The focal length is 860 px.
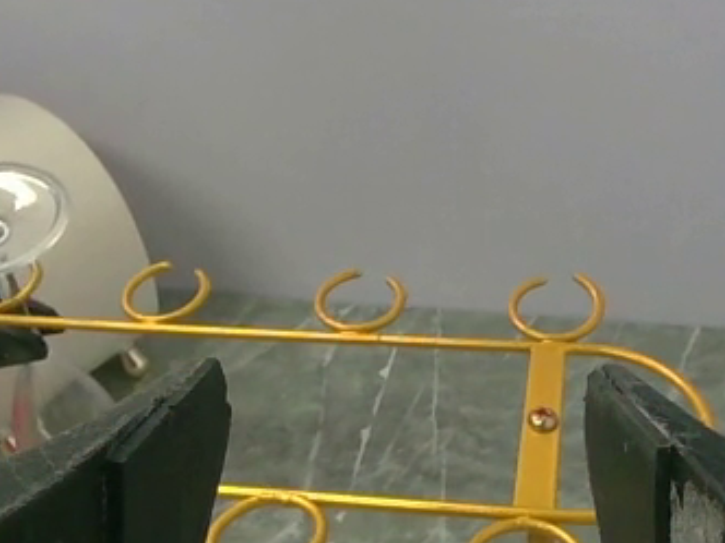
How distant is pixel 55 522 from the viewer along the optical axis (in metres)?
0.084

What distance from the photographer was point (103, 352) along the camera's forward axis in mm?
748

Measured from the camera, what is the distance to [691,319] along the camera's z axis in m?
0.767

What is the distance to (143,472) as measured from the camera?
107 mm

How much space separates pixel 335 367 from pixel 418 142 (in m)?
0.217

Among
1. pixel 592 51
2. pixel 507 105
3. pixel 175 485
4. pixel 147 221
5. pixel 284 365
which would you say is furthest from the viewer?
pixel 147 221

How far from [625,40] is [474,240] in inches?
9.02

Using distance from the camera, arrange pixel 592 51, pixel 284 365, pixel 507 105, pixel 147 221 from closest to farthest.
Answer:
pixel 592 51
pixel 507 105
pixel 284 365
pixel 147 221

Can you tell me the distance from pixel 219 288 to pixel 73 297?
0.225 metres

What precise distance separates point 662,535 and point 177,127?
0.732 metres

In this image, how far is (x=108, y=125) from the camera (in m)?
0.804

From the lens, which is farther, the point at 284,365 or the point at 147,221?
the point at 147,221

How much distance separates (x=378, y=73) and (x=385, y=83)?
1.0 cm

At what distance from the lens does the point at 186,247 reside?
0.875 meters

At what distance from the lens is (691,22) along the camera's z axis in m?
0.603

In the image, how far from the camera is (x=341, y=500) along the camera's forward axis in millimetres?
253

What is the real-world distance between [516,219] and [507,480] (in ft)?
0.751

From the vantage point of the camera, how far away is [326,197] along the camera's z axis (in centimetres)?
79.0

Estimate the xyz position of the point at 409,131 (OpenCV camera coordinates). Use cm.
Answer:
(4.0, -11.8, 72.4)

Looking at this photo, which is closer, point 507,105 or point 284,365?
point 507,105

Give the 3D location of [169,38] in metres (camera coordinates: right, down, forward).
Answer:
(-0.159, -0.194, 0.730)

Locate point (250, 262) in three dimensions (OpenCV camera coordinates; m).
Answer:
(-0.110, -0.009, 0.865)

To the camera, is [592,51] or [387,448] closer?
[592,51]
